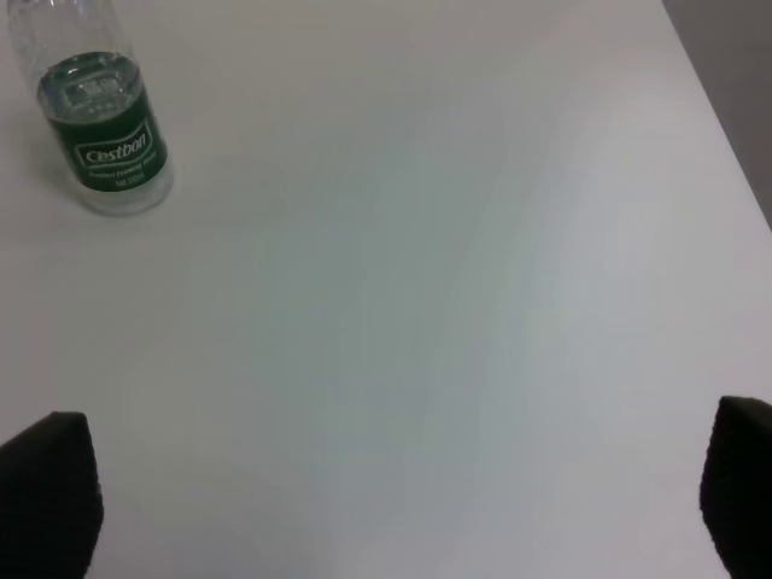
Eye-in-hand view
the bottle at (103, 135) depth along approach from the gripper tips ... 27 cm
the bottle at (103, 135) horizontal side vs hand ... Left
